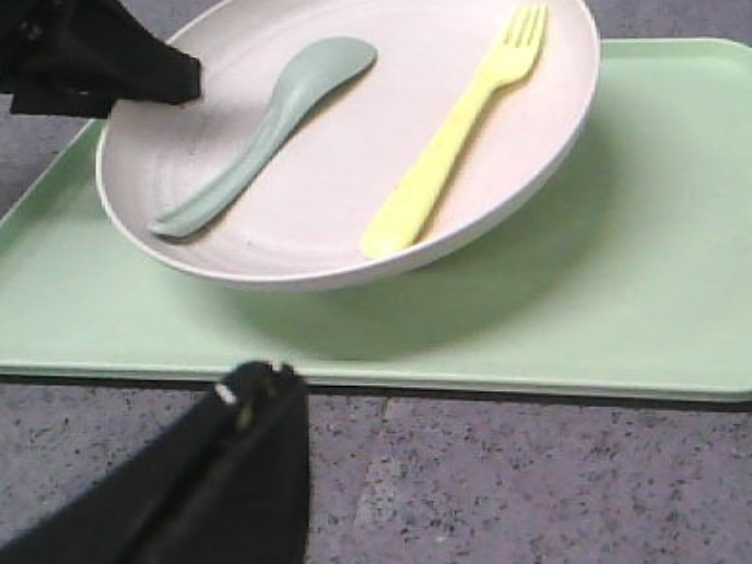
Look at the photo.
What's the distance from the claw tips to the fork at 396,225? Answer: Around 286 mm to the fork at 396,225.
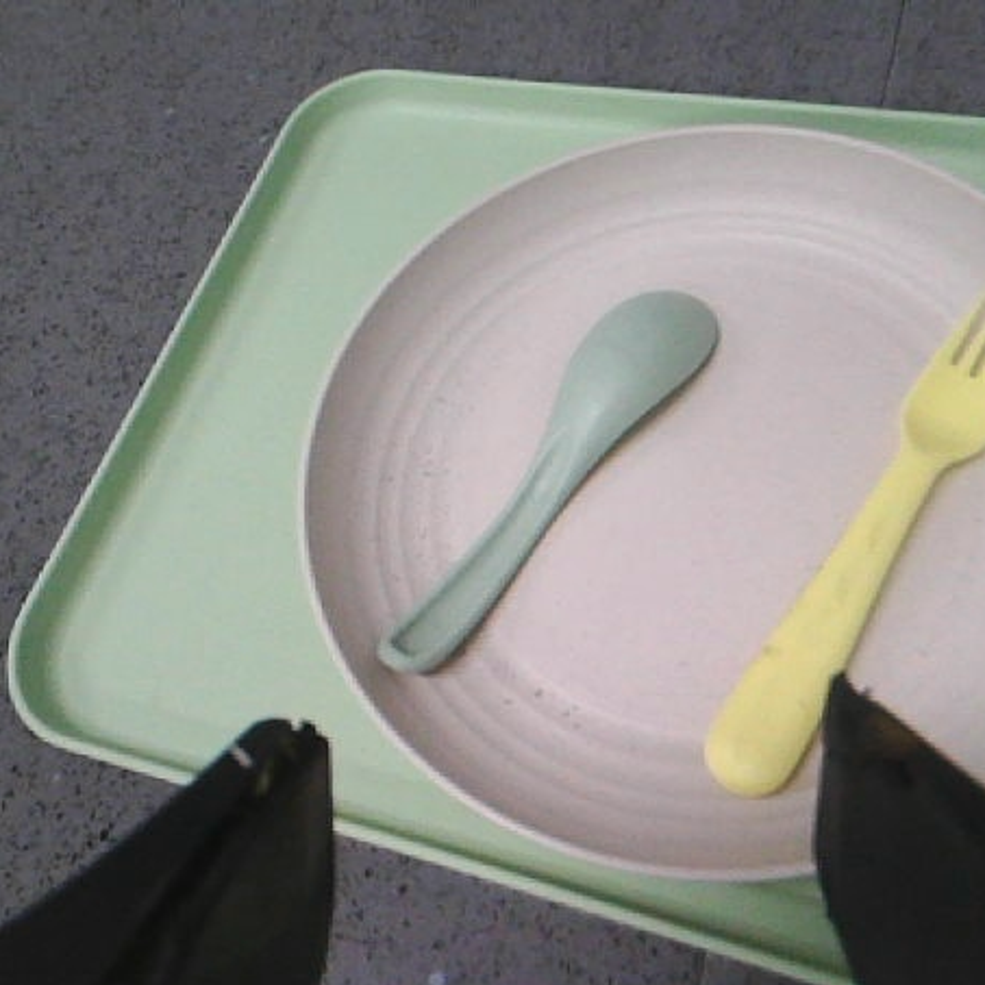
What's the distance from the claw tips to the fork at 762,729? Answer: Around 163 mm to the fork at 762,729.
